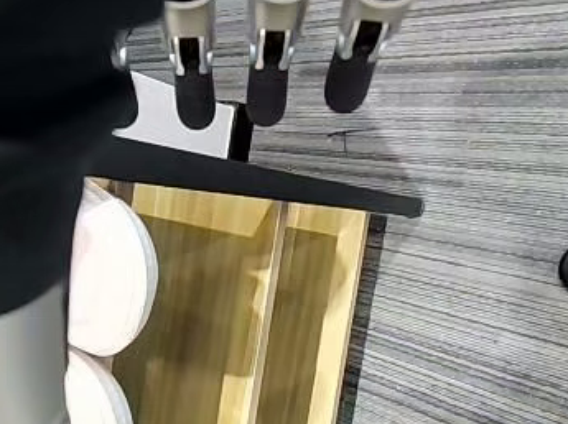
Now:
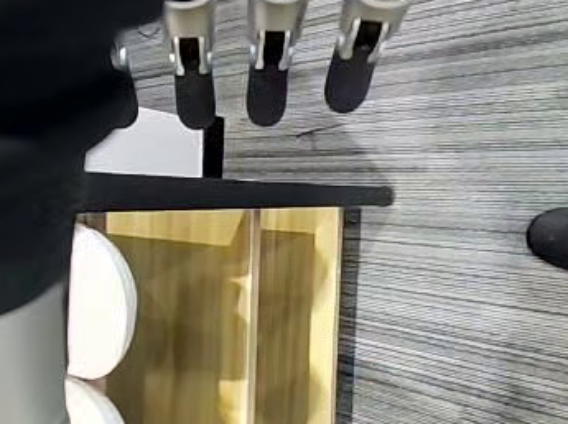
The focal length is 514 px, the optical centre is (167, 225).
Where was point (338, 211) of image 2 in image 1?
[364, 216]
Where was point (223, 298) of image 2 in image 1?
[238, 290]
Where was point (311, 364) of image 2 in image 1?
[318, 370]
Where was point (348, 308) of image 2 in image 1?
[361, 317]
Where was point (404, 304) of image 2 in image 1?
[419, 321]
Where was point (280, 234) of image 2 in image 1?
[302, 232]
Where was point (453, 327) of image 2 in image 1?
[468, 351]
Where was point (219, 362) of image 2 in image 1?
[227, 356]
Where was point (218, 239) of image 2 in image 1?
[240, 228]
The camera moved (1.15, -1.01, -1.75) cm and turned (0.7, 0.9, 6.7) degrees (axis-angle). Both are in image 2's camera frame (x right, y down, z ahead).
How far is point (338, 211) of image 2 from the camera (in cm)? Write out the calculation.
Same point in image 1: (364, 216)
Lens distortion: small
Without the rotation = (364, 216) rotated by (-0.7, -0.9, -6.7) degrees = (353, 200)
Disparity in x = 353 - 338 = 15 px
Pixels from centre = 353 - 167 = 186 px
Depth = (focal length * move right - pixels from centre * move ahead) / disparity = (514 * 1.15 - 186 * (-1.75)) / 15 = (591.1 - (-325.5)) / 15 = 916.6 / 15 = 61.1 cm
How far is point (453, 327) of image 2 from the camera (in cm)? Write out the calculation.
Same point in image 1: (468, 351)
Lens distortion: small
Without the rotation = (468, 351) rotated by (-0.7, -0.9, -6.7) degrees = (471, 321)
Disparity in x = 471 - 453 = 18 px
Pixels from centre = 471 - 167 = 304 px
Depth = (focal length * move right - pixels from centre * move ahead) / disparity = (514 * 1.15 - 304 * (-1.75)) / 18 = (591.1 - (-532)) / 18 = 1123.1 / 18 = 62.4 cm
